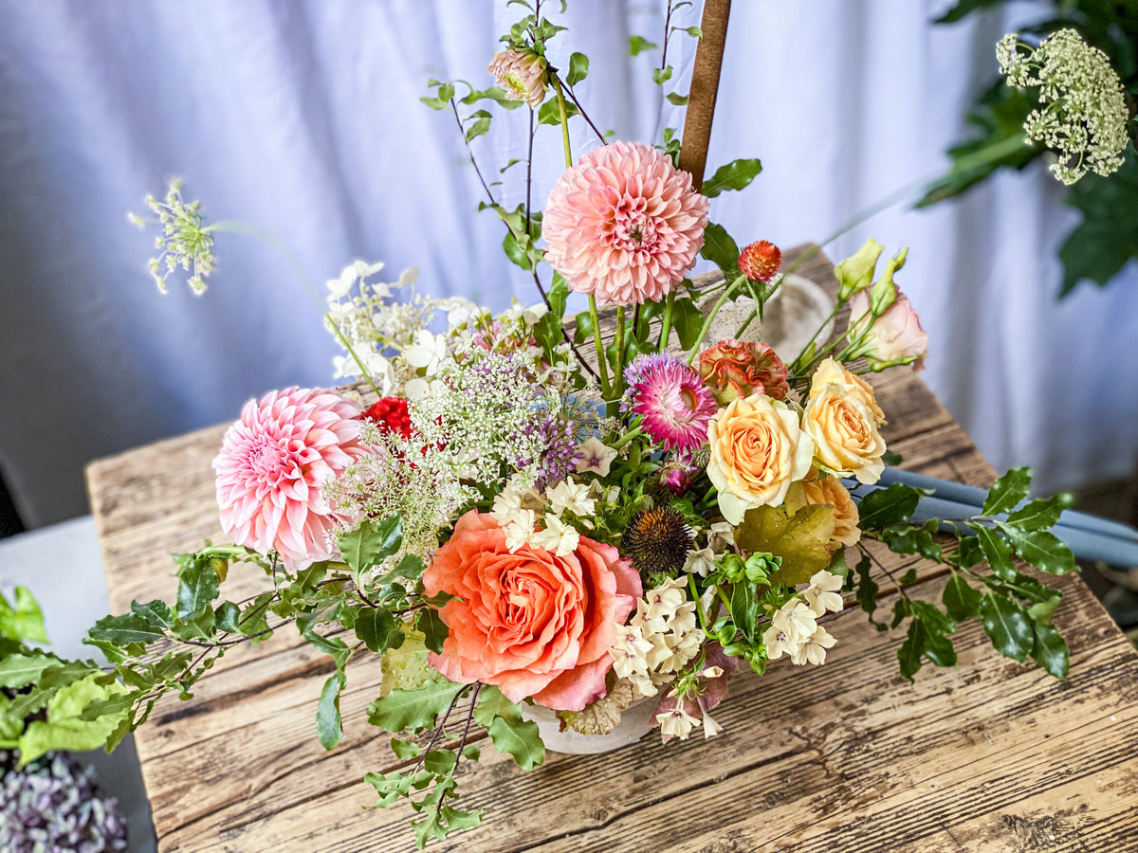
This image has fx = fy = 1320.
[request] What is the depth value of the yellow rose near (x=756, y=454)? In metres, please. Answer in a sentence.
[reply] The camera is separated from the yellow rose near (x=756, y=454) by 0.602m.
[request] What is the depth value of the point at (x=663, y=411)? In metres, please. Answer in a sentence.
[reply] The camera is separated from the point at (x=663, y=411) by 0.630m.
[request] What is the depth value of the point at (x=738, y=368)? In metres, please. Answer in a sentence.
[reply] The camera is separated from the point at (x=738, y=368) by 0.632m.
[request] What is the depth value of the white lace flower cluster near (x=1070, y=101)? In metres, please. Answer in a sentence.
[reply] The camera is separated from the white lace flower cluster near (x=1070, y=101) by 0.649m.
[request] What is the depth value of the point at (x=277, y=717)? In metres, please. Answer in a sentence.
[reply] The camera is separated from the point at (x=277, y=717) by 0.821m.
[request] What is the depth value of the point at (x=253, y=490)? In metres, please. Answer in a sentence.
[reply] The camera is separated from the point at (x=253, y=490) by 0.635m.
